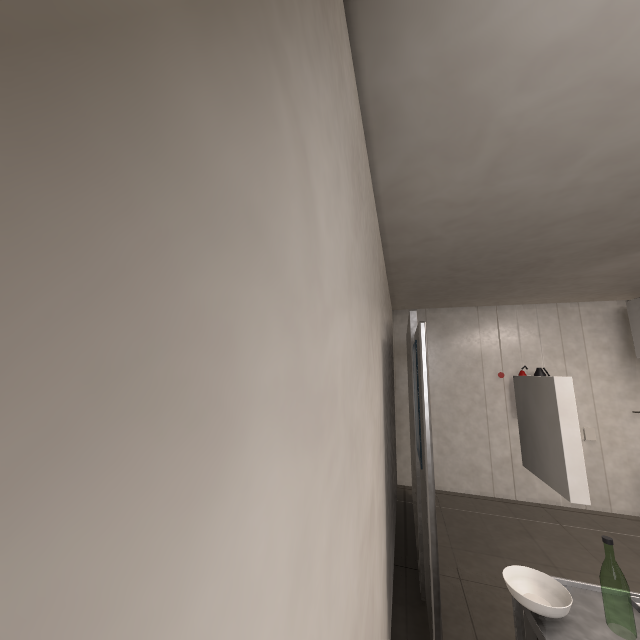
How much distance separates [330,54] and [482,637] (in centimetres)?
357.5

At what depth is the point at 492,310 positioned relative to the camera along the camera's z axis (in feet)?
16.13

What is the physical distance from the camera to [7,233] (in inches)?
4.27

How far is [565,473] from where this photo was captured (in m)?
1.69

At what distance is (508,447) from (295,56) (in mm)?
5707

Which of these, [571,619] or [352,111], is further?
[571,619]

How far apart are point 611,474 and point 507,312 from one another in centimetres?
275.6

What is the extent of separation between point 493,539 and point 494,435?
1.69 metres

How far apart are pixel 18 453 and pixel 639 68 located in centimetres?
202.8

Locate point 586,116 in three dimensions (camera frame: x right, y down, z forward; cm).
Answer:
(127.9, -97.7, 130.6)

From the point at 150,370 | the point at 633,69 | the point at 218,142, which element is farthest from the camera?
the point at 633,69

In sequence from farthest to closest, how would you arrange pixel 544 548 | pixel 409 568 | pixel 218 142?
pixel 544 548
pixel 409 568
pixel 218 142

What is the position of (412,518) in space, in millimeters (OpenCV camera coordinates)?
(1264, 2713, 3720)

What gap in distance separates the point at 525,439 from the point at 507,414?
282.3 cm

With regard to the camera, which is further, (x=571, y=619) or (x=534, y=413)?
(x=534, y=413)

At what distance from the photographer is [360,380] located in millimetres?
1009

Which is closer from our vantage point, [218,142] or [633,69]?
[218,142]

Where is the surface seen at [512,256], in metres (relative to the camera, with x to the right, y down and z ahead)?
(2.026, -0.668, 2.865)

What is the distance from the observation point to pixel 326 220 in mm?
601

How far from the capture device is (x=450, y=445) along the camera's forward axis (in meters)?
4.72

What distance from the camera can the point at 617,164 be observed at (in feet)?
5.24

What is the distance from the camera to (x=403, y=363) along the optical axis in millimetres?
5183

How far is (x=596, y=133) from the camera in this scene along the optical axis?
1396 millimetres
